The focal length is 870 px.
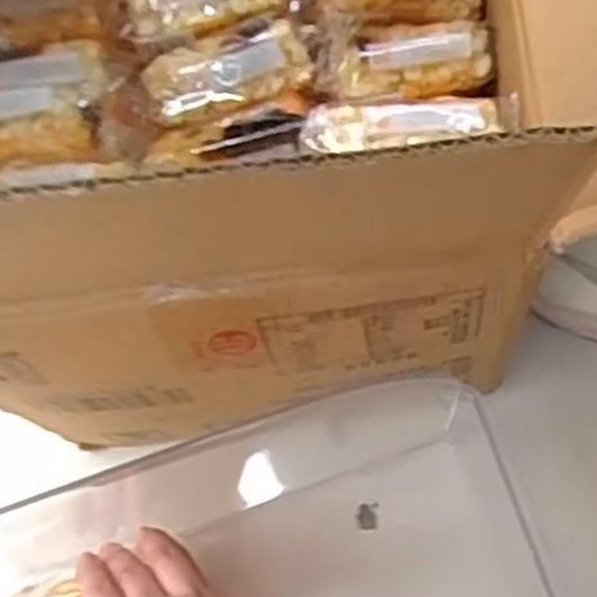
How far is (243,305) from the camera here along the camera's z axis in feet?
1.09

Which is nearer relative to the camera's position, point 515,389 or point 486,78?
point 486,78

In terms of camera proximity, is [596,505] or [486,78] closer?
[486,78]

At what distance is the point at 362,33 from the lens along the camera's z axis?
16.54 inches

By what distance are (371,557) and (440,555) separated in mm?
39

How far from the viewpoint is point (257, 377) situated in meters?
0.38

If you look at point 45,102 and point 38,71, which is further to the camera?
point 38,71

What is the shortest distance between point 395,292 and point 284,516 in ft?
0.68

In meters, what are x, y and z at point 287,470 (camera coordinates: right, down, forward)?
(-0.006, 0.097, 0.491)

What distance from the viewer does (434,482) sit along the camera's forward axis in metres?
0.48

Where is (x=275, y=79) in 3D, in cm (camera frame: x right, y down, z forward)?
(-0.9, -10.2, 43.3)

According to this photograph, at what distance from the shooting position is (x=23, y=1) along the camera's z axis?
1.491ft

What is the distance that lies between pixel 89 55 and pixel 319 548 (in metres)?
0.28

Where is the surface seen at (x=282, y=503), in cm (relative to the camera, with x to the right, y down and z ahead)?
(-0.9, 11.5, 48.8)

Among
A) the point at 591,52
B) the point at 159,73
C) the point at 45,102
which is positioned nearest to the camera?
the point at 591,52

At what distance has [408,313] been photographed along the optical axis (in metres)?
0.34

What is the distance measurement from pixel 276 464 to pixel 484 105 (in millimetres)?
230

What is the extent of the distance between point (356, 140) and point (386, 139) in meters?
0.01

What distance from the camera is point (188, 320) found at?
0.34 m

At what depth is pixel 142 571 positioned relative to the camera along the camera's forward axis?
40.1cm

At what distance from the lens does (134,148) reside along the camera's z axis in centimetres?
42.6

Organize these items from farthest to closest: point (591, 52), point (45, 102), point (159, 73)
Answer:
1. point (159, 73)
2. point (45, 102)
3. point (591, 52)

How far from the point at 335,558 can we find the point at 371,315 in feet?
0.65
